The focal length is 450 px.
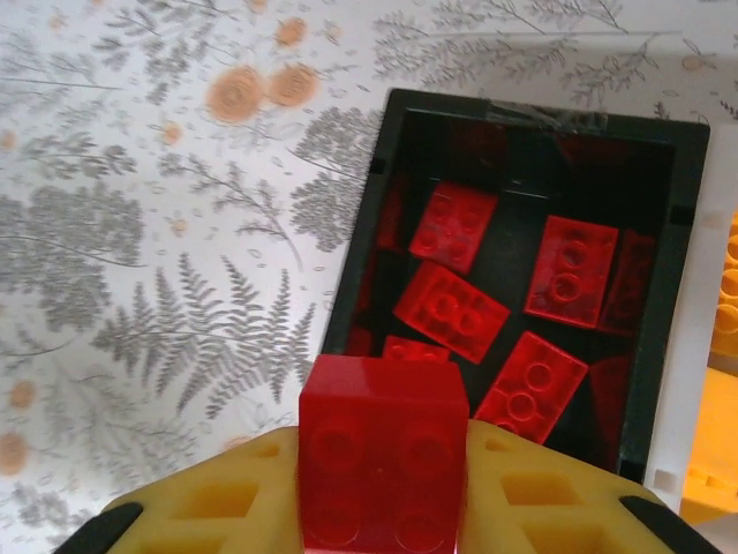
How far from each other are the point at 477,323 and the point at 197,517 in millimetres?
173

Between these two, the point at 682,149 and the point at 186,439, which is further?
the point at 186,439

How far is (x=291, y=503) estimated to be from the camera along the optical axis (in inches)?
2.58

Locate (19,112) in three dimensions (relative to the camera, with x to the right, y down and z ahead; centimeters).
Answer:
(-27.3, -12.7, 34.4)

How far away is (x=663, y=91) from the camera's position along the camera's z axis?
0.235 metres

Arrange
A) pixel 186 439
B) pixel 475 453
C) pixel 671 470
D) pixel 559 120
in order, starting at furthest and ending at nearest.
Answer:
1. pixel 186 439
2. pixel 559 120
3. pixel 671 470
4. pixel 475 453

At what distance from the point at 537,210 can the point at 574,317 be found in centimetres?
6.3

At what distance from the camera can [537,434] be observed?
20.5 cm

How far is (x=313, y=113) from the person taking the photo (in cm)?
28.3

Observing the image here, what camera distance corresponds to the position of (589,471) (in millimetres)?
70

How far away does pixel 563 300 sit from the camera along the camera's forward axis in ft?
0.688

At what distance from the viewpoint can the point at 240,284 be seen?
10.97 inches

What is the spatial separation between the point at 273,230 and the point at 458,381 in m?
0.214

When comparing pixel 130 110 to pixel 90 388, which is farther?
pixel 130 110

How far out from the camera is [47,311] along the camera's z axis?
0.311 meters

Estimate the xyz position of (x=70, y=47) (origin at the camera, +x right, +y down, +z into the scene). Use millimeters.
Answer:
(-230, -175, 340)

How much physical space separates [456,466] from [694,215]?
134 millimetres
